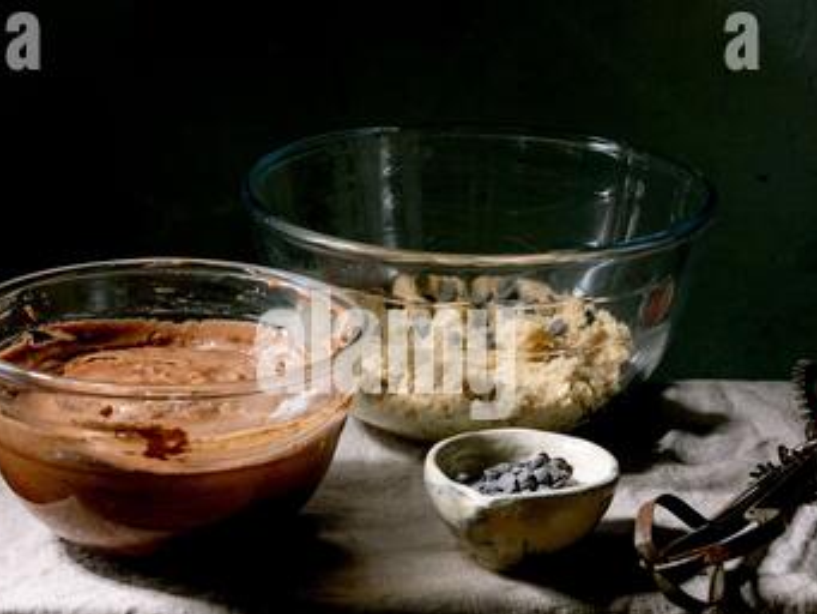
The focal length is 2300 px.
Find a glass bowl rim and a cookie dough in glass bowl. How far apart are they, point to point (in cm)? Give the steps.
Glass bowl rim: pixel (477, 260), depth ~ 123.4 cm
Cookie dough in glass bowl: pixel (489, 267), depth ~ 124.0 cm
Offset in the image plane ~ 0.8 cm
Depth offset = 124.0 - 123.4 = 0.6 cm
Total distance = sqrt(offset in the image plane**2 + depth offset**2) = sqrt(0.8**2 + 0.6**2) = 1.0 cm
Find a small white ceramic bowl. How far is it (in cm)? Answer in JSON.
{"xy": [525, 509], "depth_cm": 115.0}
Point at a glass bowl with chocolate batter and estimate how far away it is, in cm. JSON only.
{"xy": [159, 394], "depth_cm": 111.9}
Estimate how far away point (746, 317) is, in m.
1.639
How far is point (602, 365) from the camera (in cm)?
131.3
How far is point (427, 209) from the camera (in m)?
1.494
